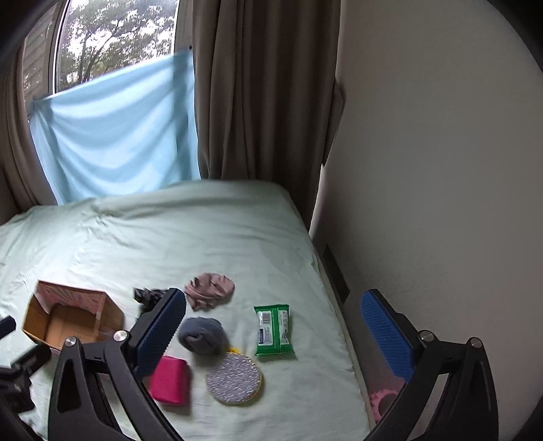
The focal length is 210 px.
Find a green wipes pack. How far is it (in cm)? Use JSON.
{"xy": [273, 329], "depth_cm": 36.3}
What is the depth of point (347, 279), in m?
0.670
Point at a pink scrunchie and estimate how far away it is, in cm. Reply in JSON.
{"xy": [210, 288], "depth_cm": 41.7}
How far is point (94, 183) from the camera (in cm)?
80.5
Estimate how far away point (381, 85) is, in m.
0.393
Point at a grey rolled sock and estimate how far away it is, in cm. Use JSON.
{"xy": [202, 336], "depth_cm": 30.1}
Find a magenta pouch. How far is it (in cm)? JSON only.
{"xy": [170, 380], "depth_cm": 25.3}
